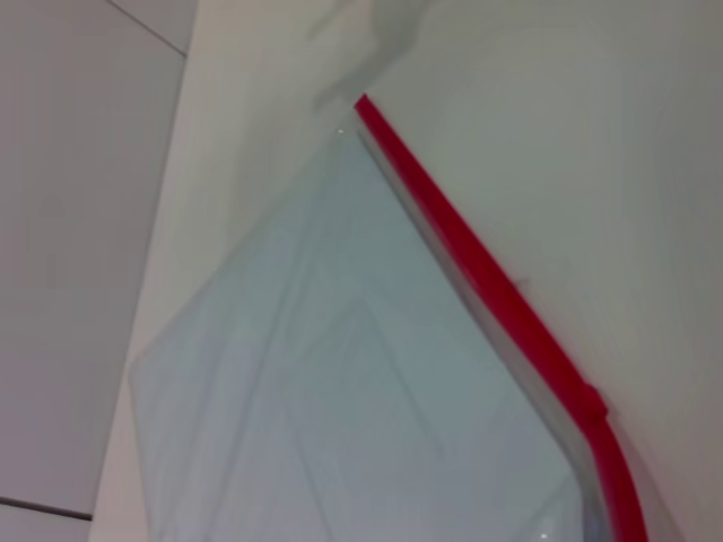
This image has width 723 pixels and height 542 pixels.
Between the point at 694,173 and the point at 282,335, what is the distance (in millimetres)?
203

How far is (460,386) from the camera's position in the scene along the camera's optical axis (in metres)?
0.26

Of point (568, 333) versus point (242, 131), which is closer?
point (568, 333)

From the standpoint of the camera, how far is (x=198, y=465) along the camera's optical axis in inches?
14.08

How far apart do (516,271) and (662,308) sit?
5.8cm

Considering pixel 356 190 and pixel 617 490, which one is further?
pixel 356 190

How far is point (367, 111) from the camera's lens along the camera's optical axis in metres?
0.38

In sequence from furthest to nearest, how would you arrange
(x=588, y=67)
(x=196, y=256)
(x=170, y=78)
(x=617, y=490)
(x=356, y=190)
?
(x=170, y=78)
(x=196, y=256)
(x=356, y=190)
(x=588, y=67)
(x=617, y=490)

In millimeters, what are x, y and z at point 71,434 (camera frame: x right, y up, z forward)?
(-175, -100, 431)

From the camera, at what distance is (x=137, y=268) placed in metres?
0.51

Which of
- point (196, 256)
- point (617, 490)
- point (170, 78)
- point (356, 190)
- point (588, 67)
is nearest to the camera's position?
point (617, 490)

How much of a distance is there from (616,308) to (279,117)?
0.29 metres

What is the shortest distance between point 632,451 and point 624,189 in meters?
0.09

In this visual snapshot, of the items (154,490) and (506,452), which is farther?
(154,490)

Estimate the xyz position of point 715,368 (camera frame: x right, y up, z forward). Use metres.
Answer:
(0.101, -0.026, 0.194)

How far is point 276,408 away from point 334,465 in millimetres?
55

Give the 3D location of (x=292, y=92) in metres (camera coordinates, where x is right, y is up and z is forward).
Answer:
(-0.041, 0.120, 0.452)

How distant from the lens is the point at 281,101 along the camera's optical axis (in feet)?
1.50

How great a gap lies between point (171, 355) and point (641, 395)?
11.75 inches

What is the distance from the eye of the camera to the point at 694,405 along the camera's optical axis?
194 mm

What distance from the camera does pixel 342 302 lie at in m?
0.33

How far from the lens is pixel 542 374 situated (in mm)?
231

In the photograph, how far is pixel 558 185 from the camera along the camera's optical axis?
10.26 inches
